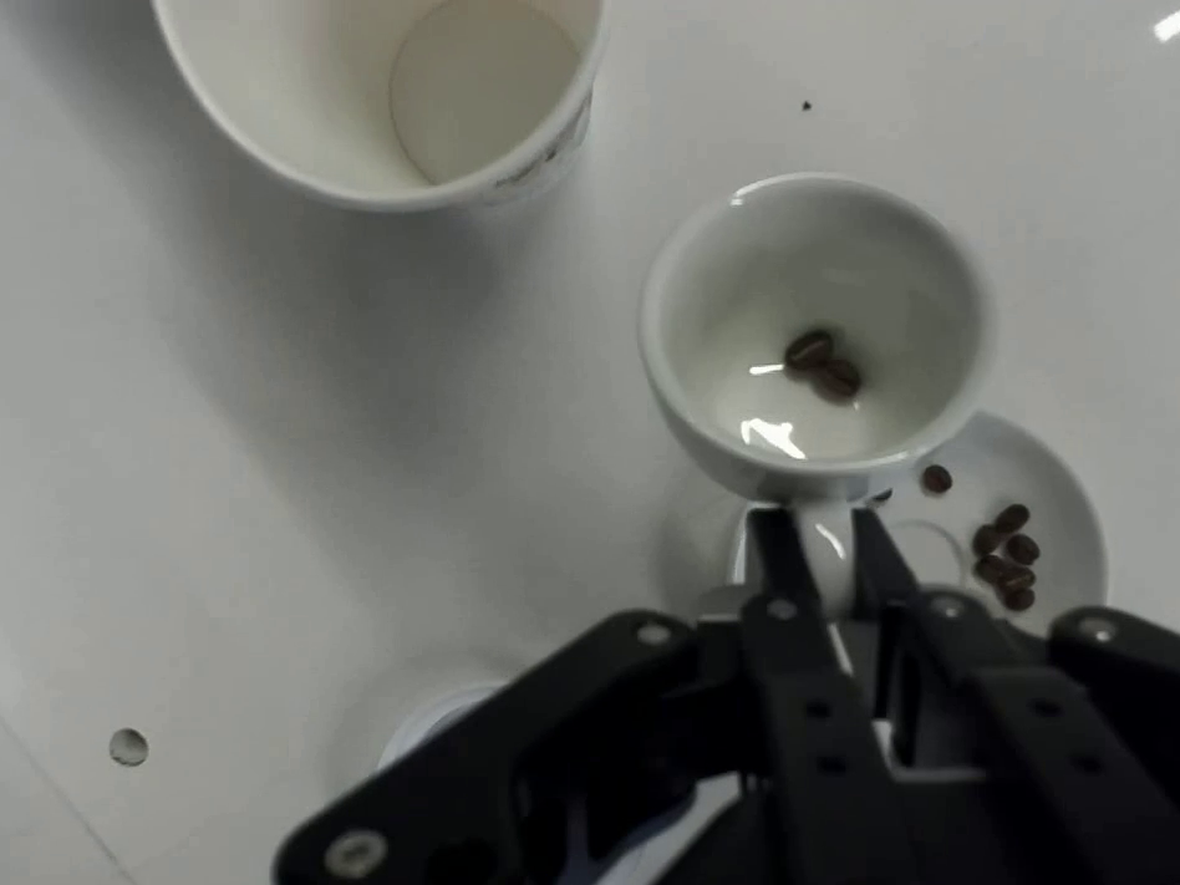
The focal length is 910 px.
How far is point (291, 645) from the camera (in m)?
0.315
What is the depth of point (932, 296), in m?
0.171
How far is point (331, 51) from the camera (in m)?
0.246
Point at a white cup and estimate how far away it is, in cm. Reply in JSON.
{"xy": [810, 253], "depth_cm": 18.2}
